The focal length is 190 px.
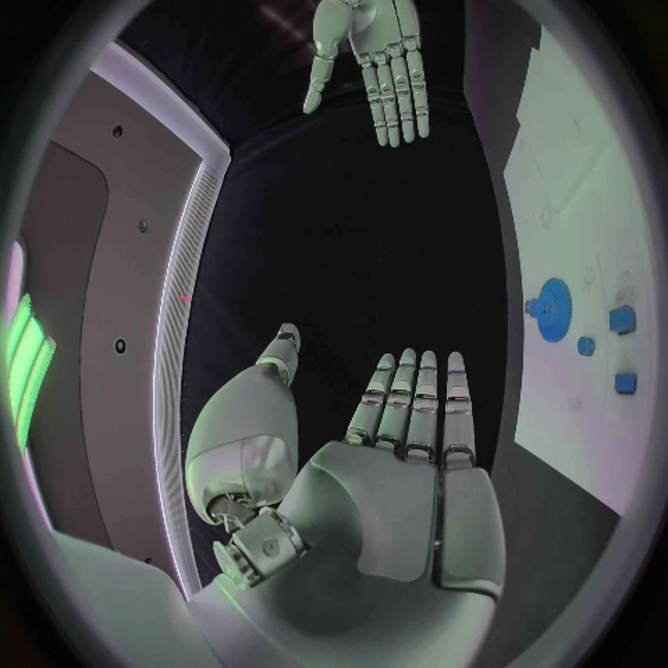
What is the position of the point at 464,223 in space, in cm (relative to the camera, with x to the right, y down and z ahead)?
(44.3, -30.0, 52.2)

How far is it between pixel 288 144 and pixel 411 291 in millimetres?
936

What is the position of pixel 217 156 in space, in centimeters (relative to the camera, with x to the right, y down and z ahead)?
(-84.4, -99.2, 95.1)

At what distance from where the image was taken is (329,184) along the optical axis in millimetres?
717

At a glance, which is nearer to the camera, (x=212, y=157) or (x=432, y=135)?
(x=432, y=135)

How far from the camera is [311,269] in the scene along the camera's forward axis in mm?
707

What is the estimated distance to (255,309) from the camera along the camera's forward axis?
30.78 inches

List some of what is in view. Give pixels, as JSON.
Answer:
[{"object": "board", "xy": [590, 169]}, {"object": "gear", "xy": [550, 302]}]

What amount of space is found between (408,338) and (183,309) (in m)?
1.258

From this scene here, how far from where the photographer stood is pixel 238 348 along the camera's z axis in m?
0.795

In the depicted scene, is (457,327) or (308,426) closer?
(457,327)

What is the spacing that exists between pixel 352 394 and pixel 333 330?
0.189 metres

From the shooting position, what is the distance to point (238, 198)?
3.015 feet

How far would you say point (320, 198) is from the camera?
0.725 meters

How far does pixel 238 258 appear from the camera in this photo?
852mm

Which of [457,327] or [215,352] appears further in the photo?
[215,352]

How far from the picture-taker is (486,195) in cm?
49.1

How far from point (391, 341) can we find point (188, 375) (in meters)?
1.162
